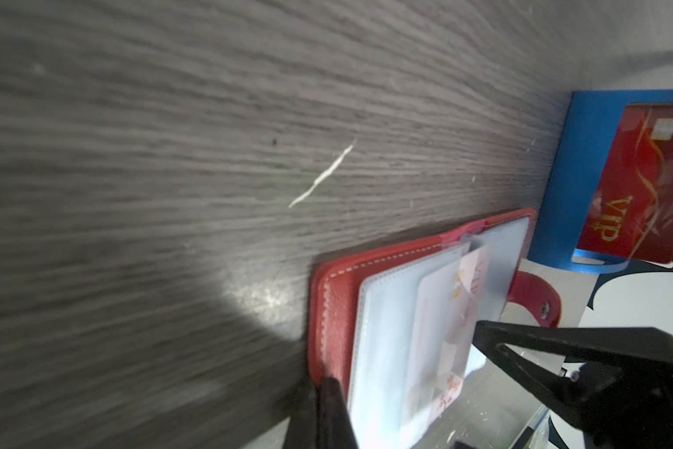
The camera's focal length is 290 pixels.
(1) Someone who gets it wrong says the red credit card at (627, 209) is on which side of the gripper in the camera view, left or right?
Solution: left
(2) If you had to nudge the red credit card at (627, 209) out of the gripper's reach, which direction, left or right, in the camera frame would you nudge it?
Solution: right
